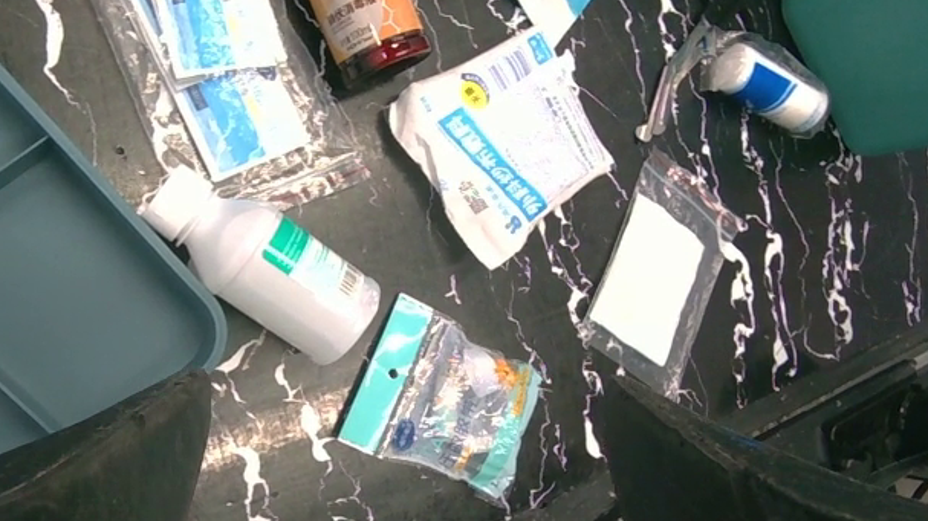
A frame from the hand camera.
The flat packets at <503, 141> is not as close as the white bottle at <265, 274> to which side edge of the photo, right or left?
left

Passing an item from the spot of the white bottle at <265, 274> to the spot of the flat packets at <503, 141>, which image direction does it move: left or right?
right

